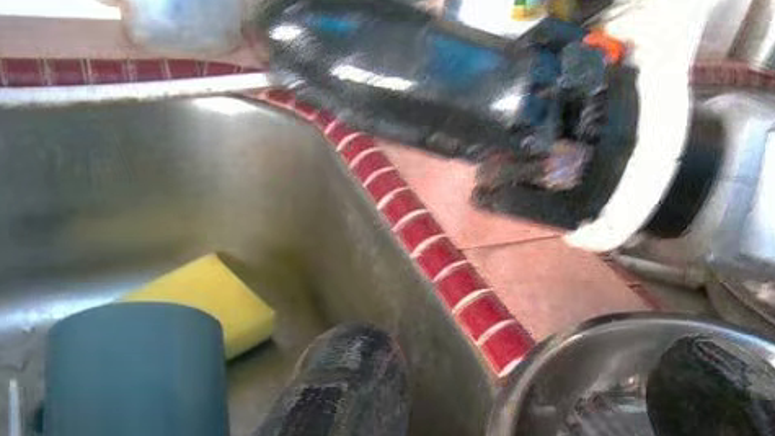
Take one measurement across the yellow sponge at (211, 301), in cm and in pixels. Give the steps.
Real size ≈ 7.3 cm
Edge pixels: (166, 276), (271, 335)
Size in the image = sqrt((271 - 166)^2 + (335 - 276)^2) = 120 px
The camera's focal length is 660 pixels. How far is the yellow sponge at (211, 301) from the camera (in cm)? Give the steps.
Distance from the camera = focal length * real size / size in the image = 660 * 7.3 / 120 = 40.1 cm
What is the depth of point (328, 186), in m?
0.354
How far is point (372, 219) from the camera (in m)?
0.314
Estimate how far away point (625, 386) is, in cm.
20.9
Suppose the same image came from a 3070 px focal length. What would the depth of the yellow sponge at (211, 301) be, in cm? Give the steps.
Distance from the camera = focal length * real size / size in the image = 3070 * 7.3 / 120 = 186.8 cm
